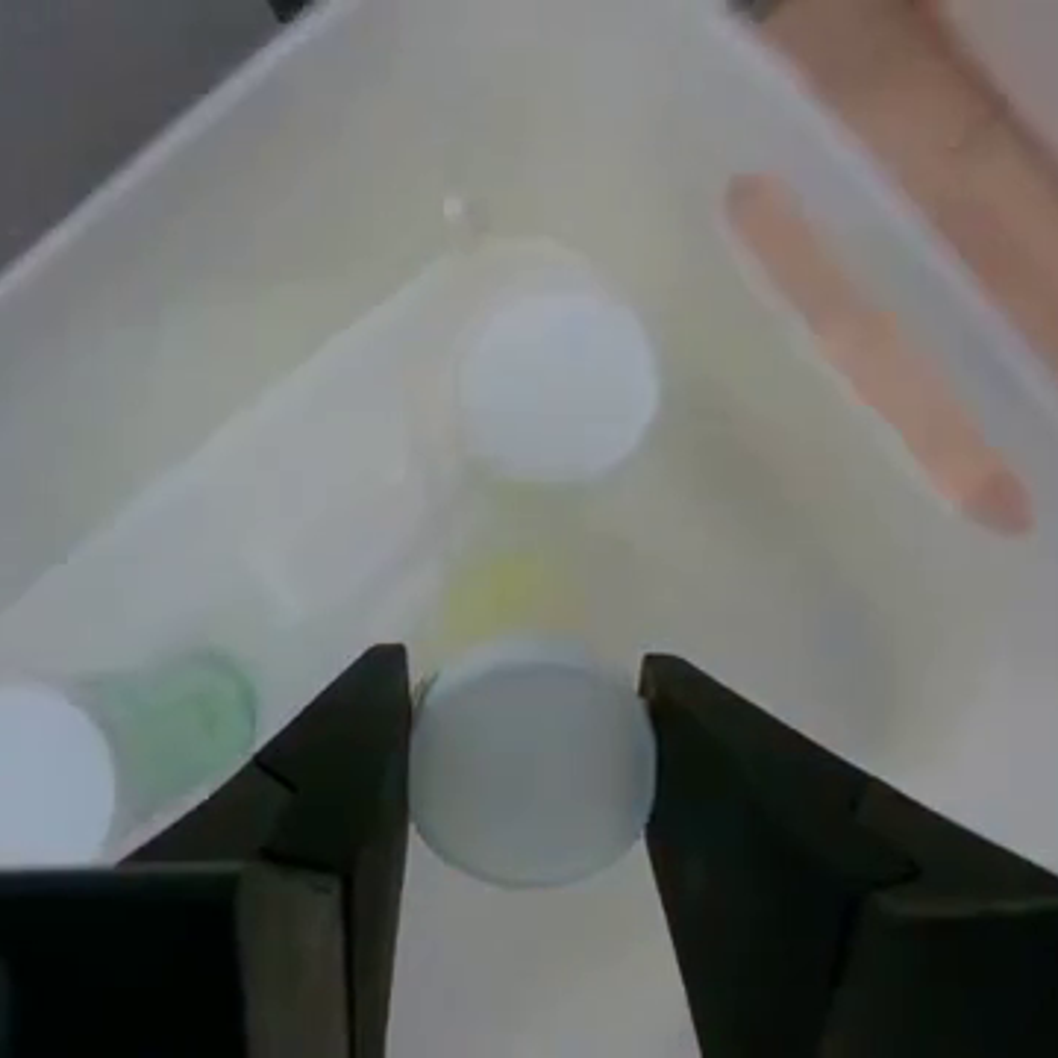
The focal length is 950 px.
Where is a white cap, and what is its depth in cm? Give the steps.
Location: (553, 389)
Opposite edges: (460, 391), (659, 379)
Size in the image = √((659 − 460)² + (391 − 379)²) = 199 px
True size ≈ 2.5 cm
Depth = focal length × true size / size in the image = 950 × 2.5 / 199 = 11.9 cm
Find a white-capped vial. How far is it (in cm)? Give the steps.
Location: (530, 768)
Opposite edges: (531, 645), (531, 886)
Size in the image = 886 − 645 = 241 px
True size ≈ 2.5 cm
Depth = focal length × true size / size in the image = 950 × 2.5 / 241 = 9.9 cm
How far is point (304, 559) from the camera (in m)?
0.186
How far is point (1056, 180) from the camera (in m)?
0.180
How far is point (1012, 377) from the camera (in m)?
0.102
